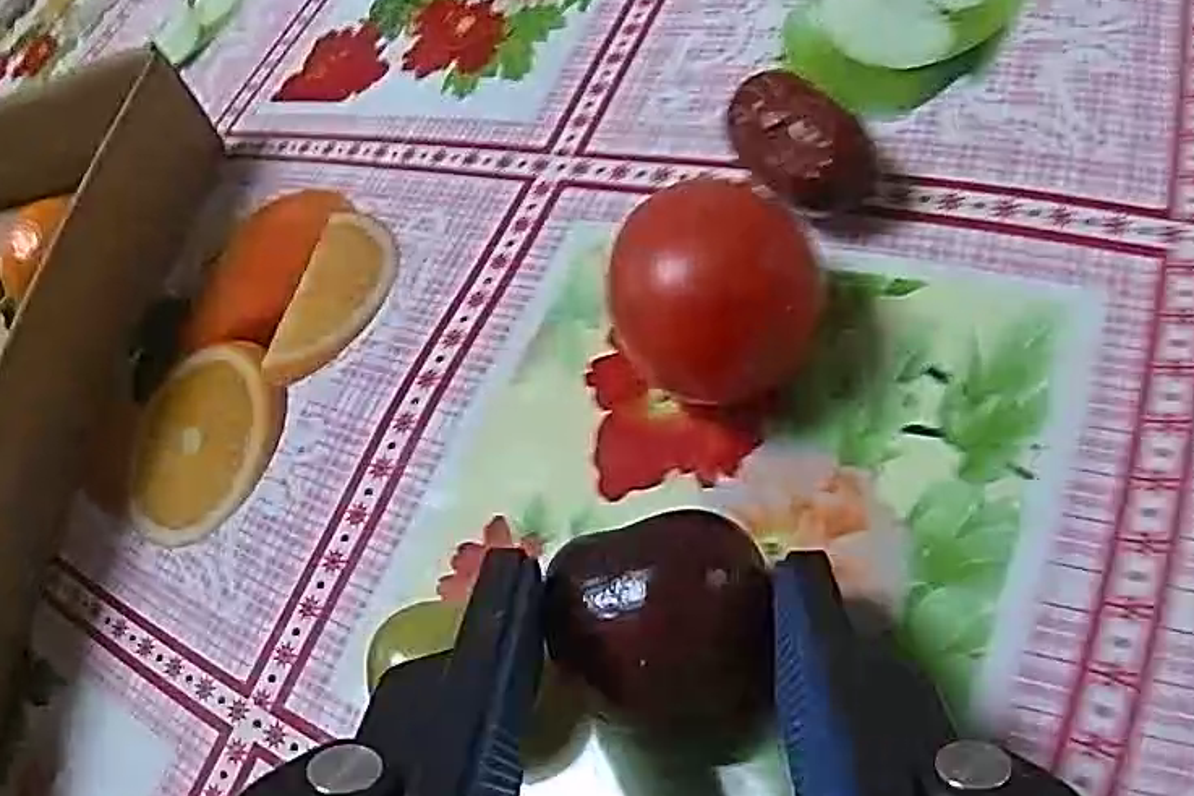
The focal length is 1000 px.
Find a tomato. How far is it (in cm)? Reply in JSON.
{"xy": [707, 279], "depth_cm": 13.7}
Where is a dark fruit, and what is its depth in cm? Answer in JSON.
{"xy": [663, 608], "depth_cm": 11.6}
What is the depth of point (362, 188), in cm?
22.0
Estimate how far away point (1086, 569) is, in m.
0.119
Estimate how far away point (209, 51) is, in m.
0.294
